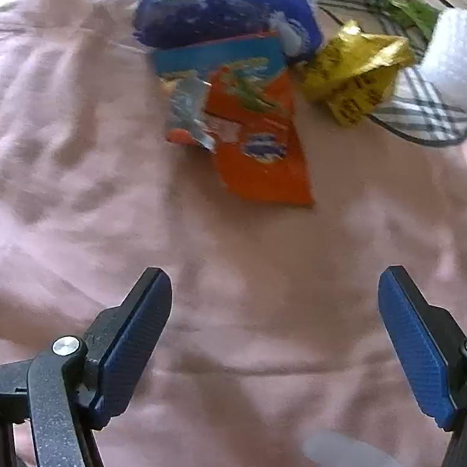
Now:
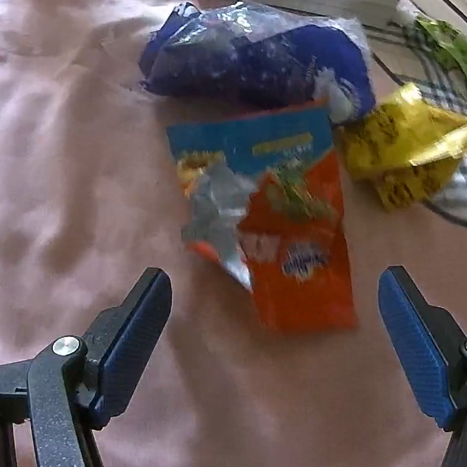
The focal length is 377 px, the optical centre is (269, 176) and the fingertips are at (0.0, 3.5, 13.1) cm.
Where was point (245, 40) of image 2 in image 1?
out of view
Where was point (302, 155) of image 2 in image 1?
[259, 73]
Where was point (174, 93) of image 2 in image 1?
[161, 43]
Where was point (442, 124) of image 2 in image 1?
[375, 44]
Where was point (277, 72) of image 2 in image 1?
[238, 15]
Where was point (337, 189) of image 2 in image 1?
[290, 97]
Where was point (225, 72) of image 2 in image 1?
[198, 18]
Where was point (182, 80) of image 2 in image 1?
[166, 27]
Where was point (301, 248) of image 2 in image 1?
[260, 138]
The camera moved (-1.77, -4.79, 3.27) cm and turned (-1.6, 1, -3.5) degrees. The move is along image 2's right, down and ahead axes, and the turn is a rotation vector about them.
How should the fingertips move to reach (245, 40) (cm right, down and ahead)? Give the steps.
In image 1: out of view, so can't triangulate
Depth by eye ≈ 14.4 cm
Right of the camera ≈ -1.0 cm
Down from the camera ≈ -5.5 cm
From the fingertips = (right, down, depth) - fingertips = (-1.0, -5.5, 14.4) - (0.0, 3.5, 13.1) = (-1.0, -9.0, 1.3) cm
Between the fingers? no
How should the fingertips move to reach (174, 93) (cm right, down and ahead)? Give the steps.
In image 1: (161, 43)
Lens distortion: too large to triangulate
Depth by eye ≈ 15.7 cm
Right of the camera ≈ -4.1 cm
Down from the camera ≈ -3.6 cm
From the fingertips = (right, down, depth) - fingertips = (-4.1, -3.6, 15.7) - (0.0, 3.5, 13.1) = (-4.1, -7.1, 2.6) cm
Between the fingers? no
